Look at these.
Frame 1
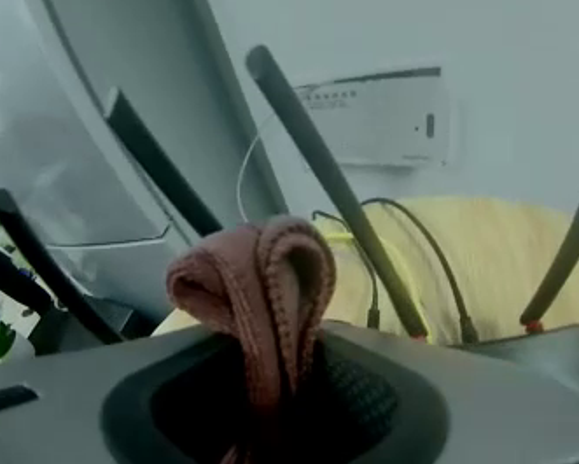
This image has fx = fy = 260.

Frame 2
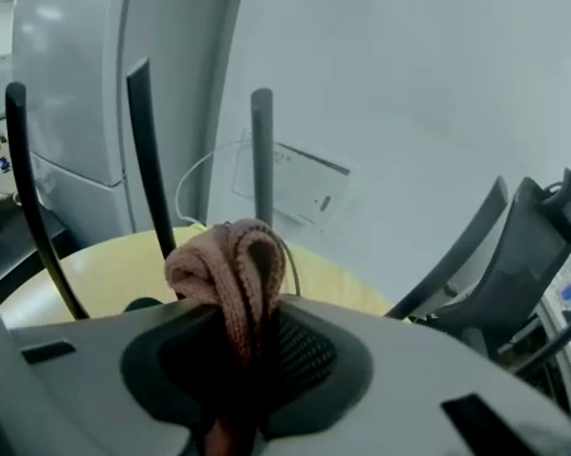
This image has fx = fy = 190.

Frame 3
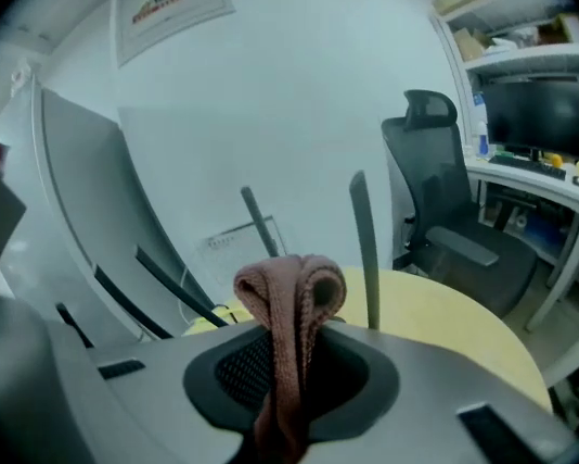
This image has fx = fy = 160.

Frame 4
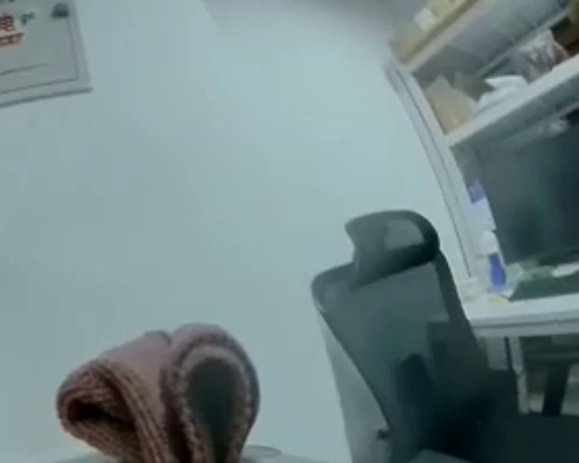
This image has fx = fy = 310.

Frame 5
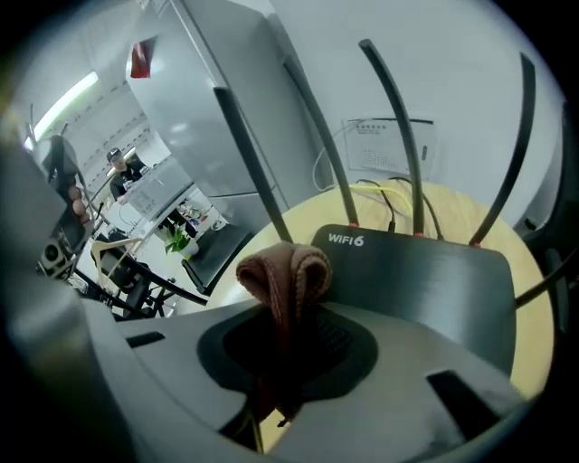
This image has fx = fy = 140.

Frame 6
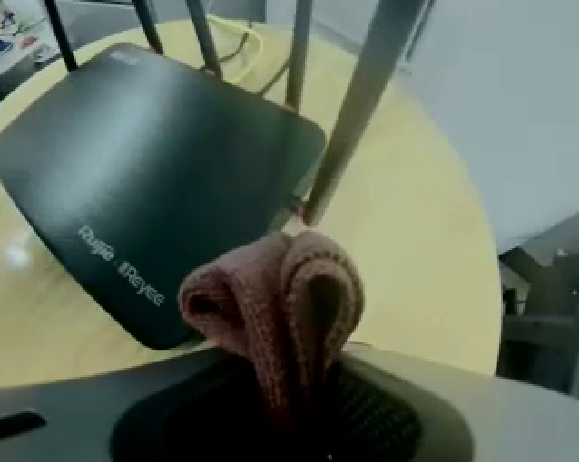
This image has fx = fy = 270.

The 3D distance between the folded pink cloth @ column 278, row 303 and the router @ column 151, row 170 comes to 124 mm.
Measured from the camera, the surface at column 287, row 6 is 529 mm away.
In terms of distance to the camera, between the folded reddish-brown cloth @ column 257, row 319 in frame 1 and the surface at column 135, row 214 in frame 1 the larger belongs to the surface at column 135, row 214 in frame 1.
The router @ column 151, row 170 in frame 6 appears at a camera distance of 158 mm.
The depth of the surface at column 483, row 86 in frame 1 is 357 mm.
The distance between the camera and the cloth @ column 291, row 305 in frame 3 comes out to 81 mm.
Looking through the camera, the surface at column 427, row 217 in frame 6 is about 211 mm away.
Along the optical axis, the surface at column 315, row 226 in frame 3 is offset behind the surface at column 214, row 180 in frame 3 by 112 mm.
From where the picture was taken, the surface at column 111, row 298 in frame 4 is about 510 mm away.
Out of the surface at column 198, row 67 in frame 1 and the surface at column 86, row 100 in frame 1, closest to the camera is the surface at column 86, row 100 in frame 1.
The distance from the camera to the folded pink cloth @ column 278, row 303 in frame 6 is 89 mm.
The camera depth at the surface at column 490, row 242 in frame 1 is 229 mm.
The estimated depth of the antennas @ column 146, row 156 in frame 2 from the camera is 89 mm.
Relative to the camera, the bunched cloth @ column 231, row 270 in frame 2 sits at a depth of 86 mm.
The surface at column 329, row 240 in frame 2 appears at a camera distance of 612 mm.
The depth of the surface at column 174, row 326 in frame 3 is 502 mm.
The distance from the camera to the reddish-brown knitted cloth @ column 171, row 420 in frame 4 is 69 mm.
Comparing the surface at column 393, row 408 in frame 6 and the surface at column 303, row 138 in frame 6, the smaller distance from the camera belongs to the surface at column 393, row 408 in frame 6.
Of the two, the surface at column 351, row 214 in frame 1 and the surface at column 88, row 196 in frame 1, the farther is the surface at column 88, row 196 in frame 1.
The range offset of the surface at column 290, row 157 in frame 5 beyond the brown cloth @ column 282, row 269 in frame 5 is 461 mm.
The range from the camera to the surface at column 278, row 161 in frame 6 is 171 mm.
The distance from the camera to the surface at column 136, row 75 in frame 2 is 51 mm.
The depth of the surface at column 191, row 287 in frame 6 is 93 mm.
